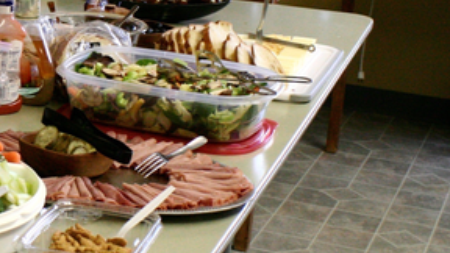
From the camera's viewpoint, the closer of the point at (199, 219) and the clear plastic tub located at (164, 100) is the point at (199, 219).
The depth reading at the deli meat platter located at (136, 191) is 7 feet.
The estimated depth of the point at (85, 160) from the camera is 7 feet.
